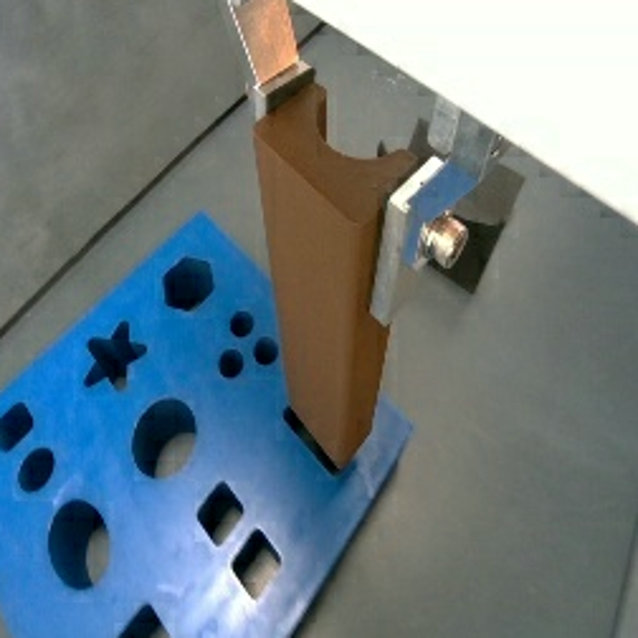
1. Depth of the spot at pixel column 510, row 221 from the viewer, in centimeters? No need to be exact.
Roughly 43 cm.
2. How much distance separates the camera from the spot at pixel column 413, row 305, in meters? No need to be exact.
Around 0.38 m.
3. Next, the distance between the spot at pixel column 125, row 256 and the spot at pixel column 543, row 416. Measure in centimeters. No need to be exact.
Roughly 40 cm.
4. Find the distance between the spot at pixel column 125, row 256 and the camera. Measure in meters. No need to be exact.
The spot at pixel column 125, row 256 sits about 0.39 m away.
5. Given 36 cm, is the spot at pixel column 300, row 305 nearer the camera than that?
Yes
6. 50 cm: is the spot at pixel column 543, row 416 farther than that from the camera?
No
